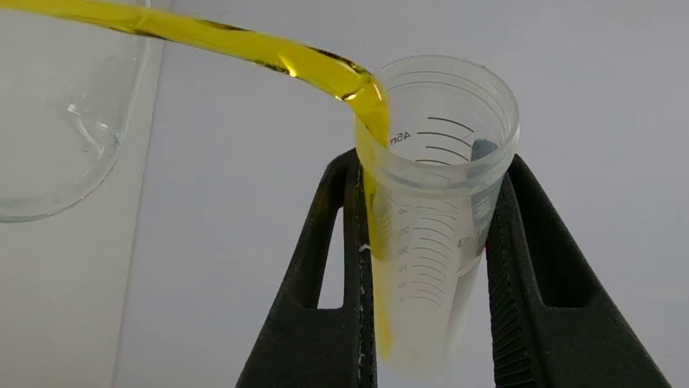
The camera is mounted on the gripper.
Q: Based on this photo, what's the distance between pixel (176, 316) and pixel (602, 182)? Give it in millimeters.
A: The direct distance between pixel (176, 316) and pixel (602, 182) works out to 323 mm.
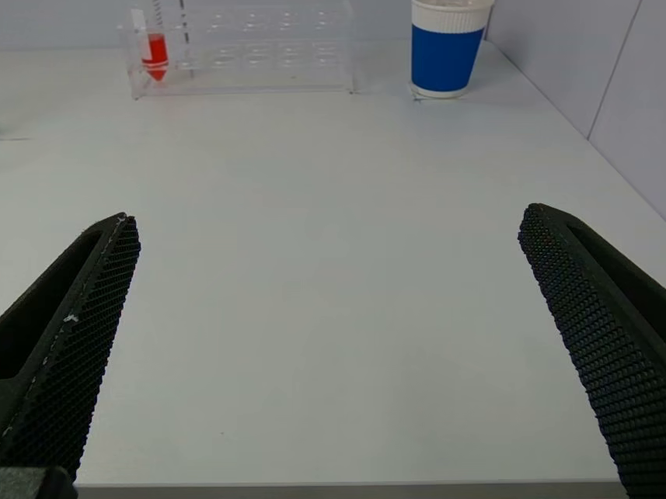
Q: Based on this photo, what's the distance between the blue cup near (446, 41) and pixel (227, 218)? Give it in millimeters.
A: The direct distance between the blue cup near (446, 41) and pixel (227, 218) works out to 281 mm.
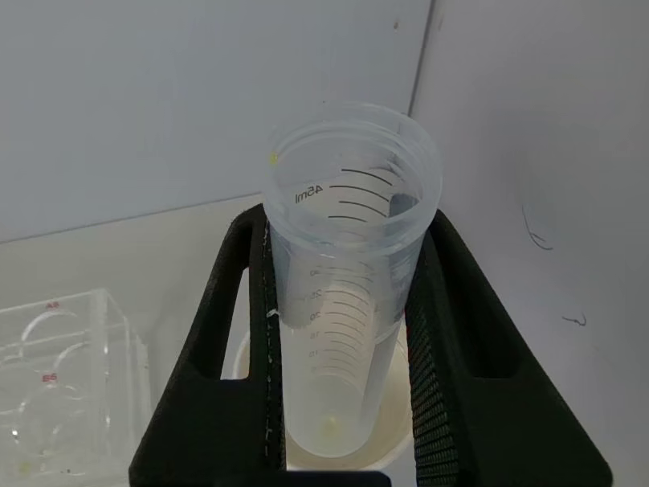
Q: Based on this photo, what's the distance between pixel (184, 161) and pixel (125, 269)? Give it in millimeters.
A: The direct distance between pixel (184, 161) and pixel (125, 269) works out to 81 mm.
